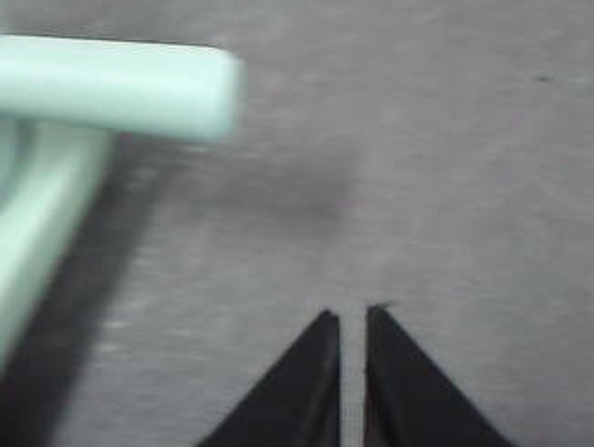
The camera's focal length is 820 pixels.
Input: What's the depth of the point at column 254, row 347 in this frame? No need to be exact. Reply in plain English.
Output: It's about 33 cm away.
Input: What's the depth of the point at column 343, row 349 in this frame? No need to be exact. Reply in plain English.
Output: It's about 33 cm away.
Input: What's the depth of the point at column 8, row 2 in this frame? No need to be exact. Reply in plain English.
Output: It's about 50 cm away.
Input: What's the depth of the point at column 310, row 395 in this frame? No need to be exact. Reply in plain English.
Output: It's about 10 cm away.
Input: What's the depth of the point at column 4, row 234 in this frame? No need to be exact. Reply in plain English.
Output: It's about 30 cm away.
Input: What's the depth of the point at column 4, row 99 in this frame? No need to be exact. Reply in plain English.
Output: It's about 26 cm away.
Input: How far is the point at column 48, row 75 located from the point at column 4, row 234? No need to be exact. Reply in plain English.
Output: roughly 6 cm
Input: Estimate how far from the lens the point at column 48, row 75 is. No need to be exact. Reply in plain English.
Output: Roughly 26 cm from the viewpoint.
